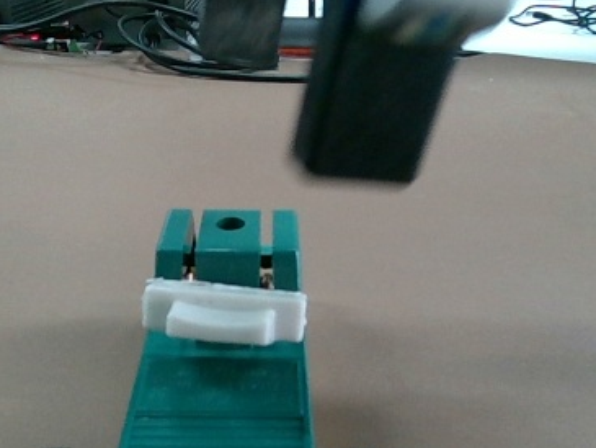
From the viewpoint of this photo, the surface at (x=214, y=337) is one hundred thirty-five millimetres away.
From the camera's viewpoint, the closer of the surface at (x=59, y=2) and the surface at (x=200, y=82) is the surface at (x=200, y=82).
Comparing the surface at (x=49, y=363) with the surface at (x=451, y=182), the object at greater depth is the surface at (x=451, y=182).
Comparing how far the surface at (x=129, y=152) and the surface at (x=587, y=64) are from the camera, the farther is the surface at (x=587, y=64).
